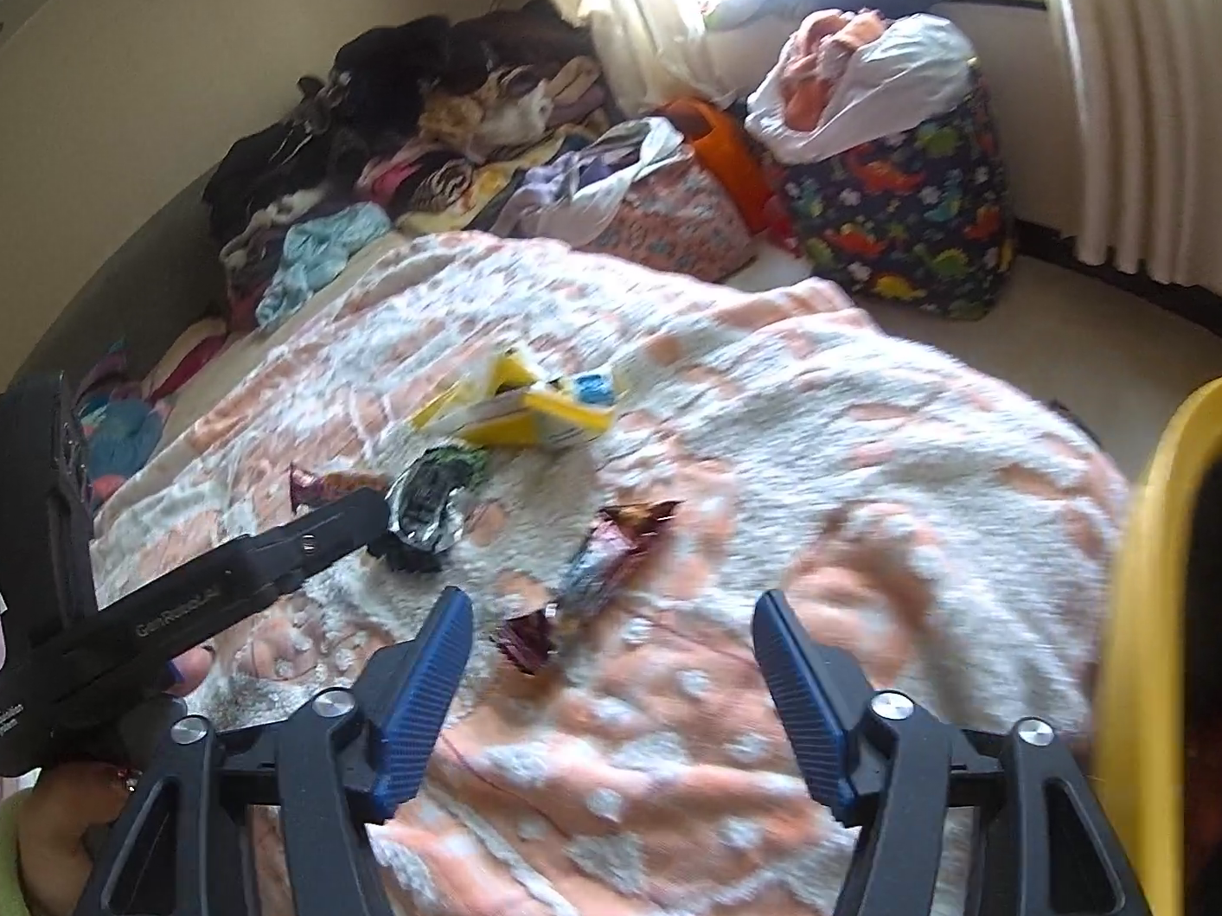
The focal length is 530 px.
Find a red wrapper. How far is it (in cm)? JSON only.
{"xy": [623, 533], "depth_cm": 19.4}
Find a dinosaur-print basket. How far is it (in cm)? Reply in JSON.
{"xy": [907, 216], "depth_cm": 80.6}
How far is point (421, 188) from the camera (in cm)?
140.2
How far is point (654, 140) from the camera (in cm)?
119.6
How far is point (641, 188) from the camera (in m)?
1.175
